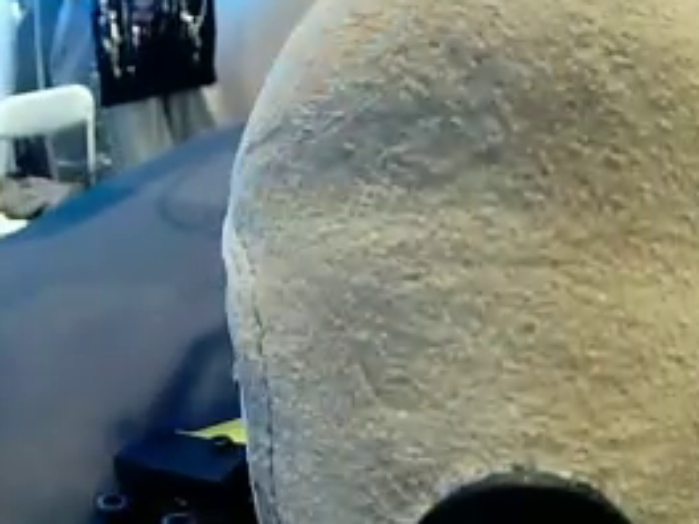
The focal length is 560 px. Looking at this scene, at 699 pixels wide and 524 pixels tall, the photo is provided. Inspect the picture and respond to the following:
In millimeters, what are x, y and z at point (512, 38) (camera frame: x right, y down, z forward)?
(18, -26, 58)

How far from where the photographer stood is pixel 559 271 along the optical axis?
60 mm

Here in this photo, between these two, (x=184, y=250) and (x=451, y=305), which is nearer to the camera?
(x=451, y=305)

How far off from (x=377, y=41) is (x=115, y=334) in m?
0.209

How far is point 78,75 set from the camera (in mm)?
1860

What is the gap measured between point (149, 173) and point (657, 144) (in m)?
0.500

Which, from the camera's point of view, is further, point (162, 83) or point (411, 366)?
point (162, 83)

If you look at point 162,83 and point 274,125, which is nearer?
point 274,125

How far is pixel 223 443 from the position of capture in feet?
0.331

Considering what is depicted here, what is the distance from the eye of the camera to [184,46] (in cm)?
150.6

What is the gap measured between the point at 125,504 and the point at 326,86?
0.074 metres

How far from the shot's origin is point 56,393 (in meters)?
0.194

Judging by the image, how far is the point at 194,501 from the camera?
0.084m

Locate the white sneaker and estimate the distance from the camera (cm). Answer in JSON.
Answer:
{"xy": [509, 318], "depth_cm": 6.1}

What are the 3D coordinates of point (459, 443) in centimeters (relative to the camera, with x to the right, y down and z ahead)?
(1.2, 2.1, 6.2)

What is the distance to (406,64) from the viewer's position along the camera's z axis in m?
0.063

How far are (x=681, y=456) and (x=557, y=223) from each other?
1.31 inches

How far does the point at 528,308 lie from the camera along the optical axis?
0.061 m
